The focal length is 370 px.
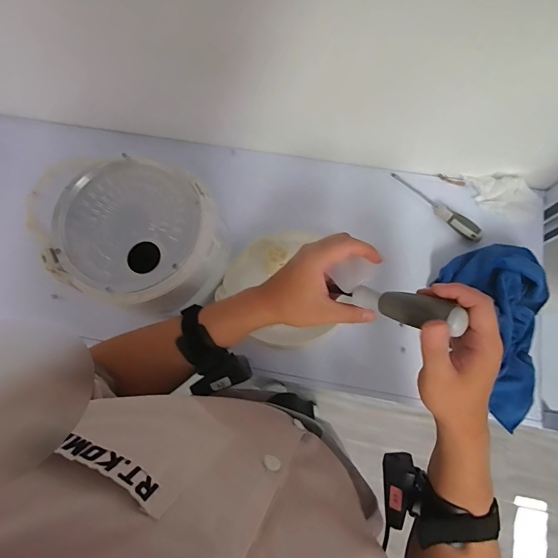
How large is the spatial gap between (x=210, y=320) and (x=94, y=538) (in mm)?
244

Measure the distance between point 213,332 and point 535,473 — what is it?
6.495 feet

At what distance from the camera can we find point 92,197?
48.1 cm

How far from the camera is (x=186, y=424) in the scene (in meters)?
0.307

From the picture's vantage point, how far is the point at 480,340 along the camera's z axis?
32.0 cm

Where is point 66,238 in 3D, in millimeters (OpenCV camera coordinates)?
(-268, -51, 470)

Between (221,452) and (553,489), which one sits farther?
(553,489)

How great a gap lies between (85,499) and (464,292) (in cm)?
32.2

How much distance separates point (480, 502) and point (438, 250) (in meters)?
0.407

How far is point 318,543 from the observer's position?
0.256 meters

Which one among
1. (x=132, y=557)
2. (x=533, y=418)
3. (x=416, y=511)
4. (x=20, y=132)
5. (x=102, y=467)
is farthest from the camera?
(x=20, y=132)

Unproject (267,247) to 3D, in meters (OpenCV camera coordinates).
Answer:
(-0.019, -0.053, 0.617)

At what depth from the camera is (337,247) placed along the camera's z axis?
397mm

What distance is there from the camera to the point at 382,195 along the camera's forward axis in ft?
2.182

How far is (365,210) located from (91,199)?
0.437m

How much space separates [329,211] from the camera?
0.665 metres

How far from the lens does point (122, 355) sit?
413mm

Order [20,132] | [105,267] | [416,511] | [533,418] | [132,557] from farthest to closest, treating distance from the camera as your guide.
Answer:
1. [20,132]
2. [533,418]
3. [105,267]
4. [416,511]
5. [132,557]

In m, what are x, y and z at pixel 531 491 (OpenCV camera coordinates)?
(1.175, 0.992, 1.737)

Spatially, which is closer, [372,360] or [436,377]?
[436,377]

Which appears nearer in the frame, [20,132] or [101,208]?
[101,208]

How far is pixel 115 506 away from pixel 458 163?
0.696 m

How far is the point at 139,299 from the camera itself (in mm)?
456
